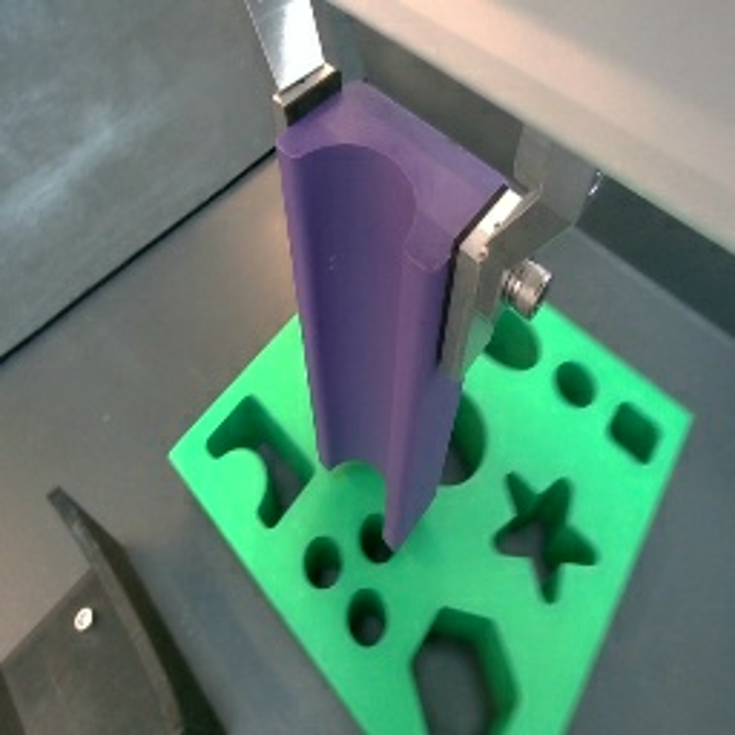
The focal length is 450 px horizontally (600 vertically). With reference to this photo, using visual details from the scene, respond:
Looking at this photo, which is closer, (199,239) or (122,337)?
(122,337)

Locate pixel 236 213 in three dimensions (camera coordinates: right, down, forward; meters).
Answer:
(-0.119, -0.112, 0.433)

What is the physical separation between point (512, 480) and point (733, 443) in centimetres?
19.0

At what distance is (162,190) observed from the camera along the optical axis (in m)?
0.419

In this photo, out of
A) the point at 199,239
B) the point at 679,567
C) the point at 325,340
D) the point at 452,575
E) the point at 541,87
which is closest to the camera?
the point at 541,87

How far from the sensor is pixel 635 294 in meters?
0.384

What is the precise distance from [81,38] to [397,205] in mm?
402

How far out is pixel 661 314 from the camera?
37.4cm

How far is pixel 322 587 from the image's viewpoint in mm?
275

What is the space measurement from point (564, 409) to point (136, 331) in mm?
332

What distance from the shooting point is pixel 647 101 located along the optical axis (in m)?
0.064

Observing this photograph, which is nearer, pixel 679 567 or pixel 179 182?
pixel 679 567

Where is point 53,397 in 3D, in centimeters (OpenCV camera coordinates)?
(-24.0, 1.8, 34.7)

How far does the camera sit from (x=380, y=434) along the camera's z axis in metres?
0.204

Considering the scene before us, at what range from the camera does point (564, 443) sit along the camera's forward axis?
0.270m

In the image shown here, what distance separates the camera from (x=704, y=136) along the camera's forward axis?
0.200 feet

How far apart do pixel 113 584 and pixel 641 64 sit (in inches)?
10.46

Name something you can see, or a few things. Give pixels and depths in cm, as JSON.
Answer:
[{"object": "green board", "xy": [615, 532], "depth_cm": 24.7}]
